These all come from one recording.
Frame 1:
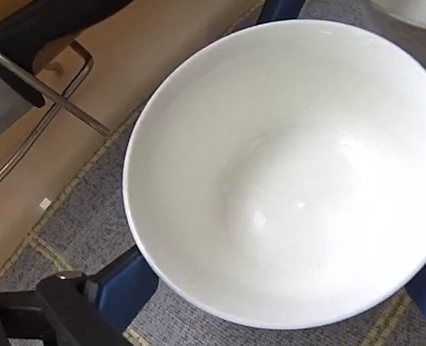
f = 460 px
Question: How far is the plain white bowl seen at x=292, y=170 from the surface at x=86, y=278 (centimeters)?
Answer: 8.8 cm

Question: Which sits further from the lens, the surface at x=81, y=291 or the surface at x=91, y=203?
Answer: the surface at x=91, y=203

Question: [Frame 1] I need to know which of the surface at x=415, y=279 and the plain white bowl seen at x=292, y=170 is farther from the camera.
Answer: the plain white bowl seen at x=292, y=170

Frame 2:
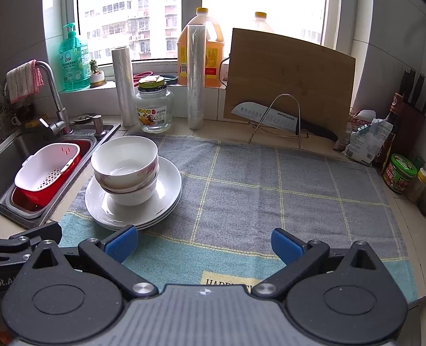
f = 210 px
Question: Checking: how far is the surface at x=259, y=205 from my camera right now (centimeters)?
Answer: 39.1 cm

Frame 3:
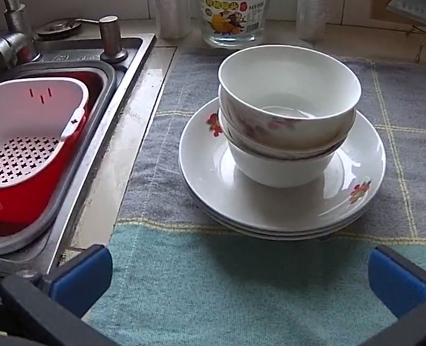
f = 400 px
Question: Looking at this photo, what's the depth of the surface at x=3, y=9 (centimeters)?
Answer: 65.9 cm

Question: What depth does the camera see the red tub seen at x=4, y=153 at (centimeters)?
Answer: 52.6 cm

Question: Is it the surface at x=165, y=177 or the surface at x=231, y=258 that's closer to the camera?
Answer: the surface at x=231, y=258

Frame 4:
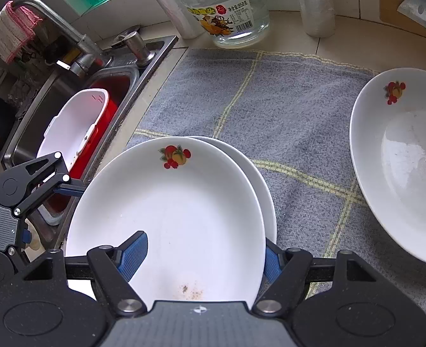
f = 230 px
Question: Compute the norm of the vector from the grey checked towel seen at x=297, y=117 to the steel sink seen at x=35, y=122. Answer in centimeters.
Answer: 84.9 cm

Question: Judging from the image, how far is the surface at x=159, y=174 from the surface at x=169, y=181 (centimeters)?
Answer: 0.9 cm

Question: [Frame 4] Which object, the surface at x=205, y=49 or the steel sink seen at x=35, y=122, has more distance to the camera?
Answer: the steel sink seen at x=35, y=122

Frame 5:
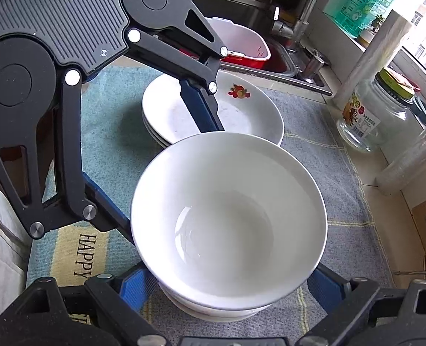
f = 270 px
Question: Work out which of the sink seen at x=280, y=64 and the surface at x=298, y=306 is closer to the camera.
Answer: the surface at x=298, y=306

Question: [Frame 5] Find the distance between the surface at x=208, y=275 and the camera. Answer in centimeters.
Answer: 14.1 cm

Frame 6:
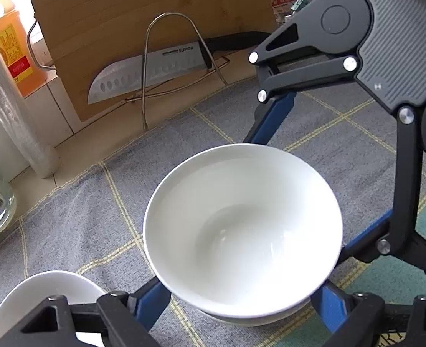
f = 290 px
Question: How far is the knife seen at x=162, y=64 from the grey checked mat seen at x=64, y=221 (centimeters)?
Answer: 24.7 cm

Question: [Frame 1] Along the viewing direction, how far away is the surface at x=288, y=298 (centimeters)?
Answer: 13.4 cm

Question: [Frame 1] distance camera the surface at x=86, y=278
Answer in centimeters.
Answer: 11.7 cm

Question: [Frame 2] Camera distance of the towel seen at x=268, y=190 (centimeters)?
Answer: 42.4 cm

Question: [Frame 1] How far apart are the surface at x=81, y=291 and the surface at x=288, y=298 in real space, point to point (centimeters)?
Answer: 6.1 cm

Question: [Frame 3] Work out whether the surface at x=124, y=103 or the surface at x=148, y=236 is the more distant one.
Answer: the surface at x=124, y=103

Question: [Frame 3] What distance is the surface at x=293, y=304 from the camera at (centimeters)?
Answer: 29.1 cm

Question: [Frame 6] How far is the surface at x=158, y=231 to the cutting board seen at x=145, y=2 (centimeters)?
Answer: 34.5 cm

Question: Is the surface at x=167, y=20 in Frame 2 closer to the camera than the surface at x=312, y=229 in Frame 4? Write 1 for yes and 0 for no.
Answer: 0

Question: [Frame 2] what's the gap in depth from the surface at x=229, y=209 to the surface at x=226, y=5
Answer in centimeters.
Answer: 12.7 cm

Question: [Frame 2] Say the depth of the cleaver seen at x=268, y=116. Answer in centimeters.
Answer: 51.8 cm

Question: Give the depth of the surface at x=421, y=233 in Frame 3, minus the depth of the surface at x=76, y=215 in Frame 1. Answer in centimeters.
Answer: 9.5 cm

